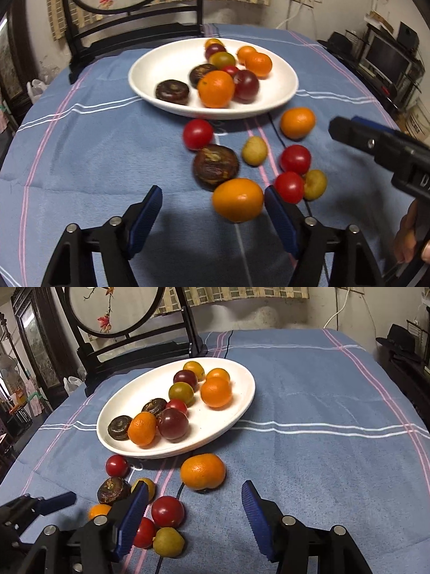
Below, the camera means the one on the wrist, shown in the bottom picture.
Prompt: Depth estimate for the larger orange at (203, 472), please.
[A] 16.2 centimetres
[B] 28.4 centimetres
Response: [A] 16.2 centimetres

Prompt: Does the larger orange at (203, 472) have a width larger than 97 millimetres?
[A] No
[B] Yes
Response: [A] No

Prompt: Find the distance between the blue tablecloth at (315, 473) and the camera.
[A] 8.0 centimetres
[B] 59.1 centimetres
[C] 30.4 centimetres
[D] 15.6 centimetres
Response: [D] 15.6 centimetres

